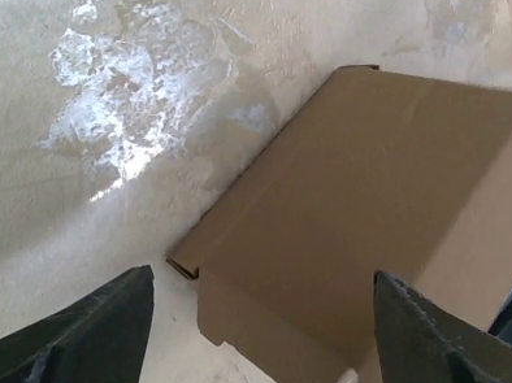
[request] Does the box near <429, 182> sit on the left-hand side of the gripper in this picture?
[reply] no
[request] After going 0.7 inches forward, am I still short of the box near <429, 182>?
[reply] yes
